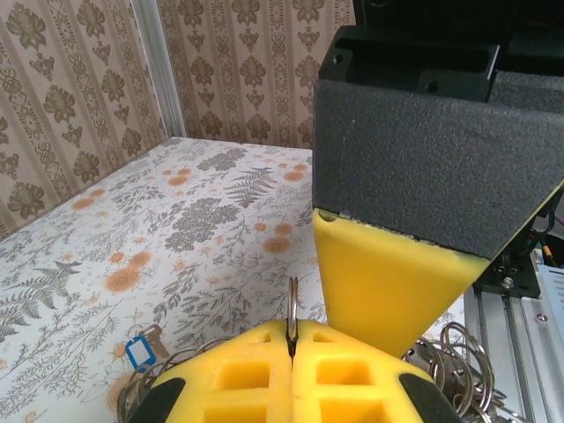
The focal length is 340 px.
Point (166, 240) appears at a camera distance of 54.2 cm.
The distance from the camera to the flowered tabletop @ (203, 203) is 62.9 cm.
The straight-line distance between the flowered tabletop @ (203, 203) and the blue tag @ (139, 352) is 30.8 cm.
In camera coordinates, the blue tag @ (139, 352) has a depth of 37.0 cm.
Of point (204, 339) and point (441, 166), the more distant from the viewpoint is point (204, 339).
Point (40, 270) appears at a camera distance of 49.9 cm.
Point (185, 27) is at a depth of 81.2 cm.
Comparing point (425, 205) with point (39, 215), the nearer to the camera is point (425, 205).
